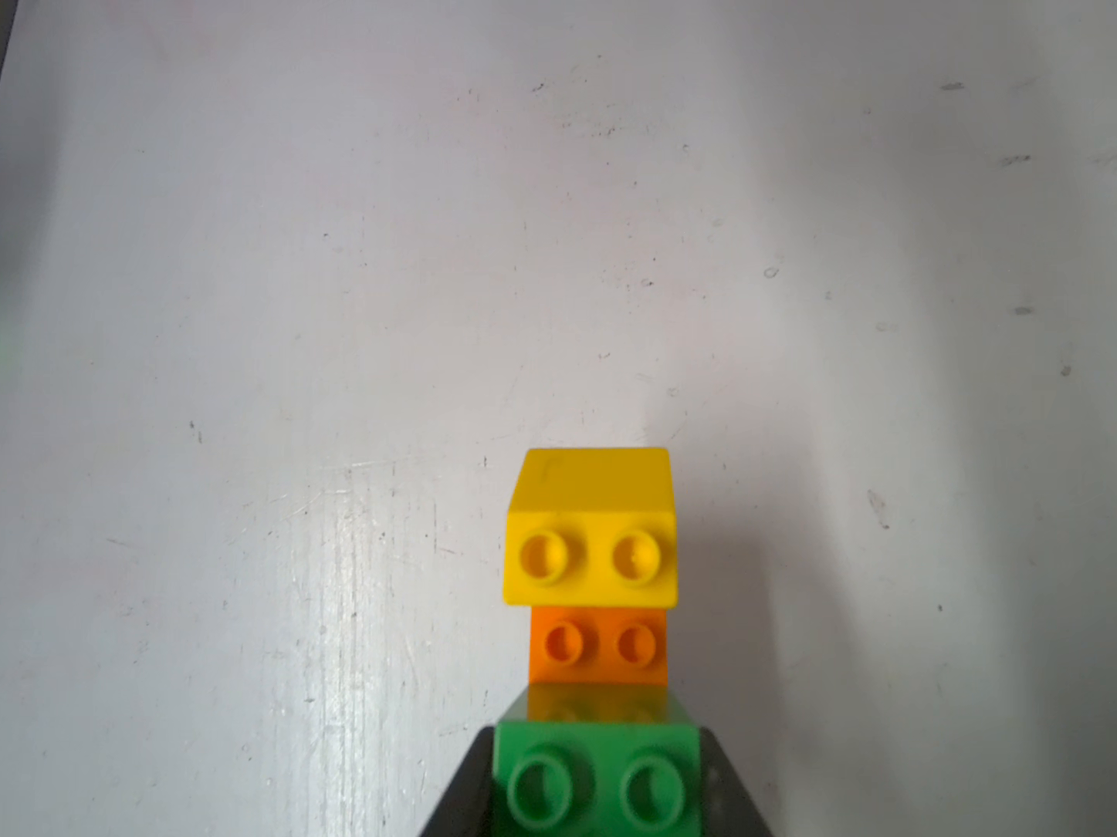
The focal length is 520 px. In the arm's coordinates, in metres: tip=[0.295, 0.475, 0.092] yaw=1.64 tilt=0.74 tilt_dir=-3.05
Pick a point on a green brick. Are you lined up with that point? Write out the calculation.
Green brick: at (597, 808)
Where the gripper would land if lowered vertically: (592, 754)
Error right in the image ≈ 0.001 m
Error up in the image ≈ -0.003 m
Image right, in the arm's axes = (cos(yaw), sin(yaw)) = (cos(1.64), sin(1.64)) = (-0.069, 0.998)
Image up, in the arm's axes = (-sin(yaw), cos(yaw)) = (-0.998, -0.069)
Move = error right × image right + error up × image up = 0.001 × (-0.069, 0.998) + (-0.003) × (-0.998, -0.069) = (0.003, 0.001) m
Goal = tip + move = (0.295, 0.475) + (0.003, 0.001) = (0.298, 0.476) m
Distance to move = √(0.003² + 0.001²) = 0.003 m
Lined up (within 0.02 m)? 0.003 < 0.02, so yes
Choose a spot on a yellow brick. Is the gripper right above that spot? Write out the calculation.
Yellow brick: at (589, 522)
Where the gripper would land if lowered vertically: (592, 754)
Error right in the image ≈ -0.001 m
Error up in the image ≈ 0.038 m
Image right, in the arm's axes = (cos(yaw), sin(yaw)) = (cos(1.64), sin(1.64)) = (-0.069, 0.998)
Image up, in the arm's axes = (-sin(yaw), cos(yaw)) = (-0.998, -0.069)
Move = error right × image right + error up × image up = -0.001 × (-0.069, 0.998) + 0.038 × (-0.998, -0.069) = (-0.038, -0.004) m
Goal = tip + move = (0.295, 0.475) + (-0.038, -0.004) = (0.257, 0.471) m
Distance to move = √((-0.038)² + (-0.004)²) = 0.038 m
Lined up (within 0.02 m)? 0.038 ≥ 0.02, so no
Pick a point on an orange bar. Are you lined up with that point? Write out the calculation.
Orange bar: at (600, 646)
Where the gripper would land if lowered vertically: (592, 754)
Error right in the image ≈ 0.001 m
Error up in the image ≈ 0.018 m
Image right, in the arm's axes = (cos(yaw), sin(yaw)) = (cos(1.64), sin(1.64)) = (-0.069, 0.998)
Image up, in the arm's axes = (-sin(yaw), cos(yaw)) = (-0.998, -0.069)
Move = error right × image right + error up × image up = 0.001 × (-0.069, 0.998) + 0.018 × (-0.998, -0.069) = (-0.018, 0.000) m
Goal = tip + move = (0.295, 0.475) + (-0.018, 0.000) = (0.277, 0.475) m
Distance to move = √((-0.018)² + 0.000²) = 0.018 m
Lined up (within 0.02 m)? 0.018 < 0.02, so yes
